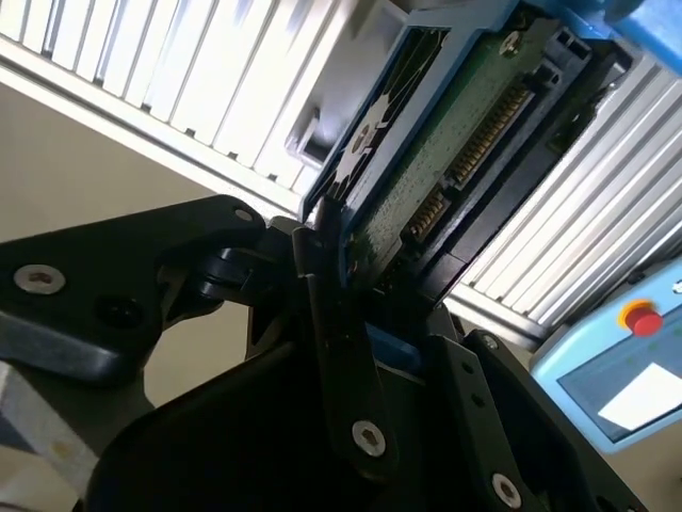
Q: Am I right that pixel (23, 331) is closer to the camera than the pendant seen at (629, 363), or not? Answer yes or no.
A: Yes.
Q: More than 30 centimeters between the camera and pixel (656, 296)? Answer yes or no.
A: Yes.
